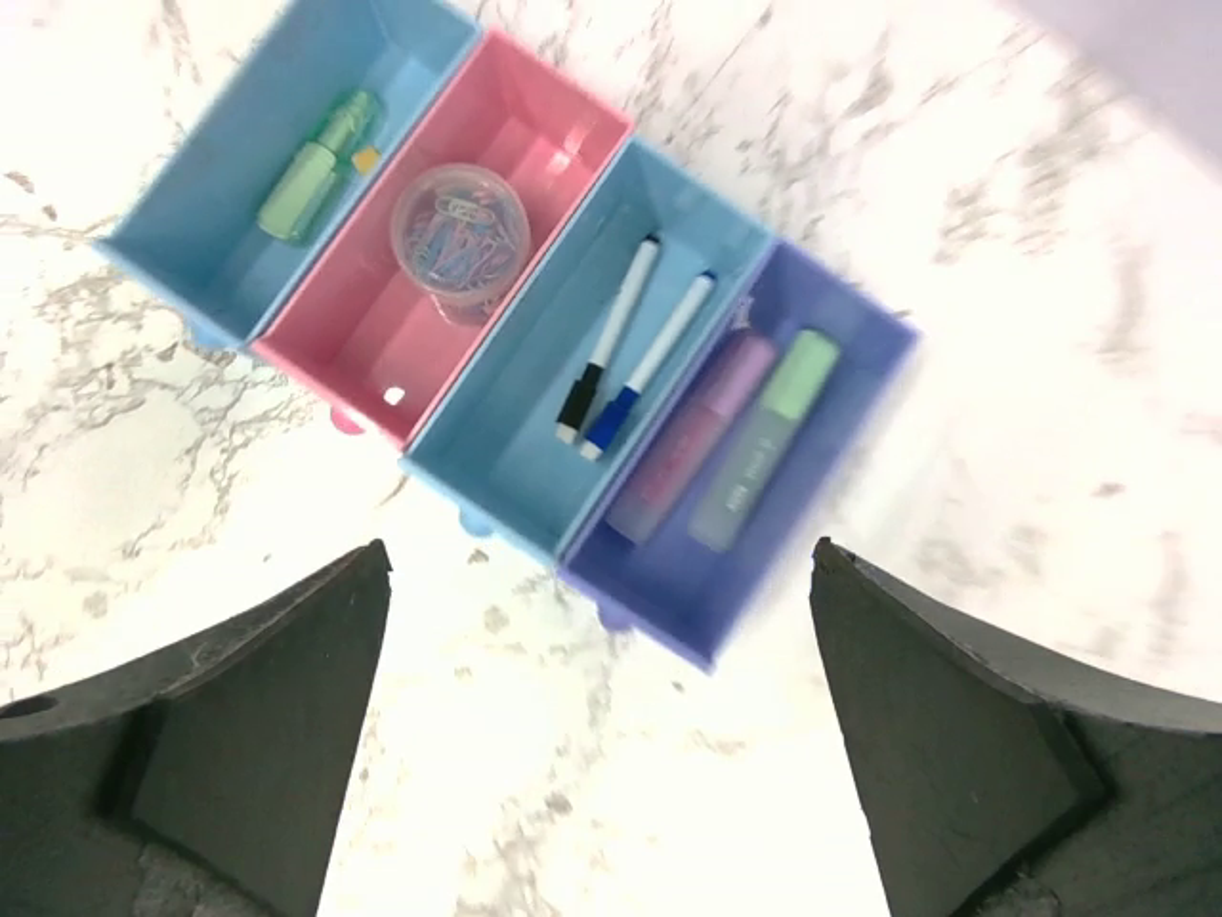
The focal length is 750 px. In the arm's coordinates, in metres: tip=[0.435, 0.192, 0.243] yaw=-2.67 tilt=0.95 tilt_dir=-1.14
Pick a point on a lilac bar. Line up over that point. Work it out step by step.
Lilac bar: at (692, 436)
Spot straight below the gripper: (577, 543)
Error right in the picture: about 0.057 m
Error up in the picture: about 0.050 m
Picture right, in the arm's axes = (cos(yaw), sin(yaw)) = (cos(-2.67), sin(-2.67)) = (-0.891, -0.454)
Picture up, in the arm's axes = (-sin(yaw), cos(yaw)) = (0.454, -0.891)
Move = error right * picture right + error up * picture up = 0.057 * (-0.891, -0.454) + 0.050 * (0.454, -0.891) = (-0.028, -0.070) m
Goal = tip + move = (0.435, 0.192) + (-0.028, -0.070) = (0.407, 0.122) m
Distance to move = sqrt((-0.028)^2 + (-0.070)^2) = 0.075 m
Lined up before moving (within 0.02 m)? 0.075 >= 0.02, so no
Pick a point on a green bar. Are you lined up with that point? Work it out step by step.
Green bar: at (316, 161)
Spot straight below the gripper: (577, 543)
Error right in the picture: about -0.124 m
Error up in the picture: about 0.181 m
Picture right, in the arm's axes = (cos(yaw), sin(yaw)) = (cos(-2.67), sin(-2.67)) = (-0.891, -0.454)
Picture up, in the arm's axes = (-sin(yaw), cos(yaw)) = (0.454, -0.891)
Move = error right * picture right + error up * picture up = -0.124 * (-0.891, -0.454) + 0.181 * (0.454, -0.891) = (0.193, -0.105) m
Goal = tip + move = (0.435, 0.192) + (0.193, -0.105) = (0.628, 0.087) m
Distance to move = sqrt(0.193^2 + (-0.105)^2) = 0.220 m
Lined up (within 0.02 m)? 0.220 >= 0.02, so no
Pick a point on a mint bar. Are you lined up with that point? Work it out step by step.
Mint bar: at (768, 436)
Spot straight below the gripper: (577, 543)
Error right in the picture: about 0.094 m
Error up in the picture: about 0.050 m
Picture right, in the arm's axes = (cos(yaw), sin(yaw)) = (cos(-2.67), sin(-2.67)) = (-0.891, -0.454)
Picture up, in the arm's axes = (-sin(yaw), cos(yaw)) = (0.454, -0.891)
Move = error right * picture right + error up * picture up = 0.094 * (-0.891, -0.454) + 0.050 * (0.454, -0.891) = (-0.061, -0.087) m
Goal = tip + move = (0.435, 0.192) + (-0.061, -0.087) = (0.374, 0.105) m
Distance to move = sqrt((-0.061)^2 + (-0.087)^2) = 0.106 m
Lined up (within 0.02 m)? 0.106 >= 0.02, so no
